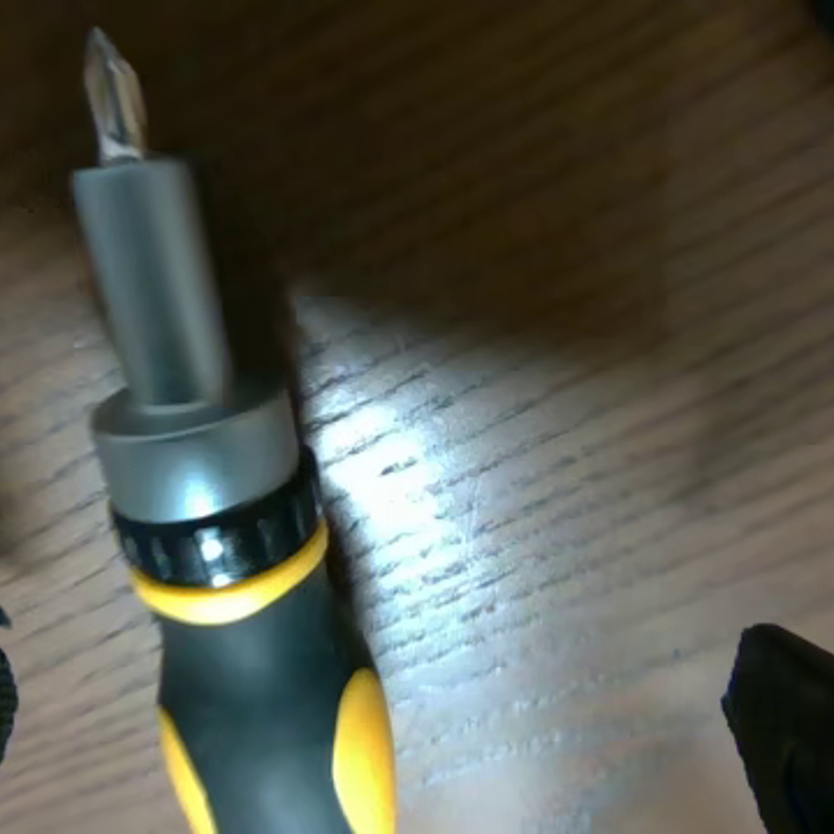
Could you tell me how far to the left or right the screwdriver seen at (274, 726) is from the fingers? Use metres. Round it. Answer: 0.01 to the left
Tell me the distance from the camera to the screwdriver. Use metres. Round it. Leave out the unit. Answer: 0.09
